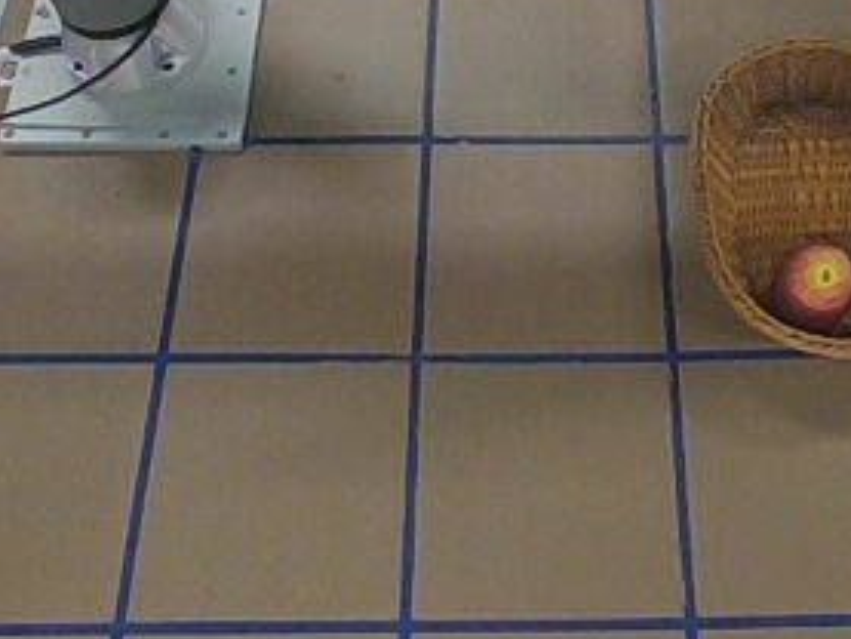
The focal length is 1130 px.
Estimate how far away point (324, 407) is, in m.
1.04
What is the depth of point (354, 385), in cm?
105.1
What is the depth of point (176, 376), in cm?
105.7
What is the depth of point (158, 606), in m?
0.96
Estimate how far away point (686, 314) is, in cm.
108.5
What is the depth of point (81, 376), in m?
1.06
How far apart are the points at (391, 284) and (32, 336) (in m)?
0.34
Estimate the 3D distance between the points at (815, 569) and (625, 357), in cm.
24.7
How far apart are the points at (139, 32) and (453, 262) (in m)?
0.39
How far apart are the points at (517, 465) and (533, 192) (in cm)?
28.1
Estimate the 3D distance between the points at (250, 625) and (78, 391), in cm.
27.6
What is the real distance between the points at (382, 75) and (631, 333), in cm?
39.4
